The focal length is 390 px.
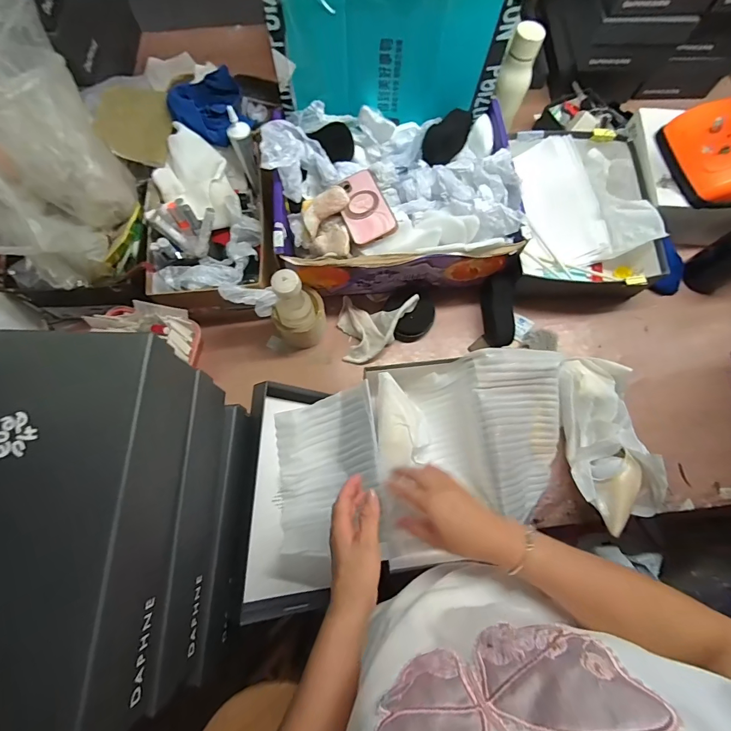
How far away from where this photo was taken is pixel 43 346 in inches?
12.43

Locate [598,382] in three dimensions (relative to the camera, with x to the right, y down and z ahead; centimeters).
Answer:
(37.1, 2.6, 62.1)

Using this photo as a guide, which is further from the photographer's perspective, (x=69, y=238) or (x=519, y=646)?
(x=69, y=238)

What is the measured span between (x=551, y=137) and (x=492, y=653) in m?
0.840

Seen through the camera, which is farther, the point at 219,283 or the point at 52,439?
the point at 219,283

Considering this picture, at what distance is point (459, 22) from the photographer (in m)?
0.558

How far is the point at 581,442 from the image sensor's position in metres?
0.634

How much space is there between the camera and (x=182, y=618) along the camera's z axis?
38.1cm

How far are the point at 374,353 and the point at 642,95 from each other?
89.5cm

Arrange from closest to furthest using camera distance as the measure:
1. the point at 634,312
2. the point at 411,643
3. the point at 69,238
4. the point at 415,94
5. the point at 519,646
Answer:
the point at 519,646 → the point at 411,643 → the point at 69,238 → the point at 415,94 → the point at 634,312

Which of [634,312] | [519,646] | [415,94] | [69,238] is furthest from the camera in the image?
[634,312]

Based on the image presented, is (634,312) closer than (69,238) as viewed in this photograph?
No

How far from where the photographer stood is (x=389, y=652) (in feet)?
1.155

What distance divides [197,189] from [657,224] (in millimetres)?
793

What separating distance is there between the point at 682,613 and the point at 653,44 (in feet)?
3.140

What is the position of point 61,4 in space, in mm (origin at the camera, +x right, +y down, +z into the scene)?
(-539, -641, 693)

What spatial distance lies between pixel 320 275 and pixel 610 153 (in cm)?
62.6

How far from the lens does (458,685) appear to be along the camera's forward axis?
0.272 metres

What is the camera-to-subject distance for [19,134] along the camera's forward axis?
535mm

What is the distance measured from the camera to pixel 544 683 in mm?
246

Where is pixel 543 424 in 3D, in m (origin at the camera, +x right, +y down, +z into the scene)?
(0.284, 0.095, 0.625)

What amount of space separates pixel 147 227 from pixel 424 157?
478mm

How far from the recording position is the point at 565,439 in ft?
2.146
